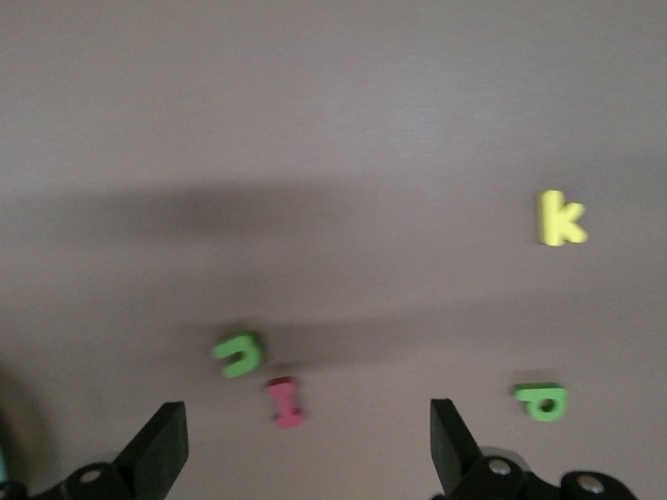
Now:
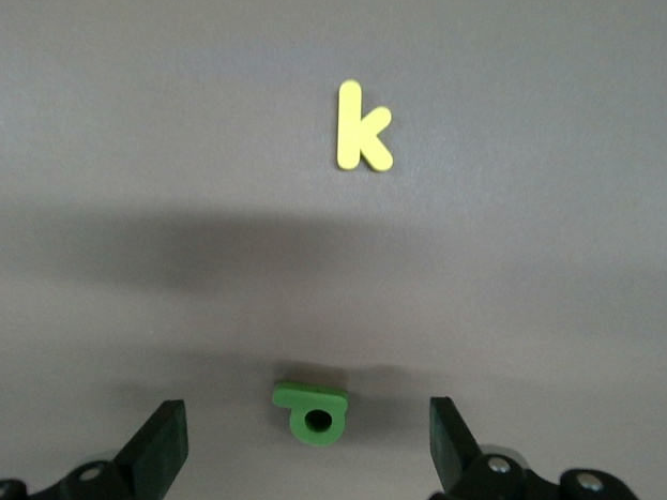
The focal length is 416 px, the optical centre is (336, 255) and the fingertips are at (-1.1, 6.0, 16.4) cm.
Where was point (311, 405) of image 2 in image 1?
[544, 396]
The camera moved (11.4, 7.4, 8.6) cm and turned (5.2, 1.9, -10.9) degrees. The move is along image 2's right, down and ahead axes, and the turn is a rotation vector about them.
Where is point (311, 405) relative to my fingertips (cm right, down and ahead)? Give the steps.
Match in image 1: (544, 396)
Lens distortion: small
Corrected for the turn = (544, 396) rotated by (-5.2, -1.9, 10.9) degrees = (500, 474)
Parallax in x = 500 − 311 = 189 px
Pixels from centre = 500 − 336 = 164 px
Depth = (focal length × move right − pixels from centre × move ahead) / parallax = (416 × 11.4 − 164 × 8.6) / 189 = (4742.4 − 1410.4) / 189 = 3332 / 189 = 17.6 cm
Right of the camera = (x − centre x) × depth / focal length = (311 − 336) × 17.6 / 416 = -1.1 cm
Down from the camera = (y − centre y) × depth / focal length = (405 − 255) × 17.6 / 416 = 6.3 cm
Offset = (right, down, depth) − fingertips = (-1.1, 6.3, 17.6) − (-1.1, 6.0, 16.4) = (0.0, 0.3, 1.2) cm
Is that point where the fingertips would close? maybe
